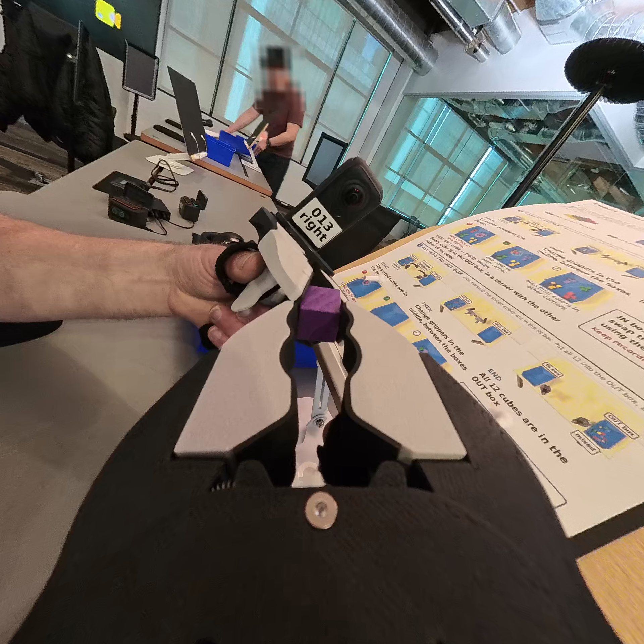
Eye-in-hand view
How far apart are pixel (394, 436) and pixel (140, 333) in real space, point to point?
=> 42 centimeters
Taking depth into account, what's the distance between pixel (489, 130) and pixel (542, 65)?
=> 234 centimeters
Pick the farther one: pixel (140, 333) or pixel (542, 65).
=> Pixel (542, 65)
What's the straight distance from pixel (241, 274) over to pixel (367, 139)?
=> 562 centimeters
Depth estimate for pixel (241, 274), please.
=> 17 centimeters
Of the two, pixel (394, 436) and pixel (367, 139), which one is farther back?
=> Pixel (367, 139)
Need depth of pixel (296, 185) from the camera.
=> 480 centimeters
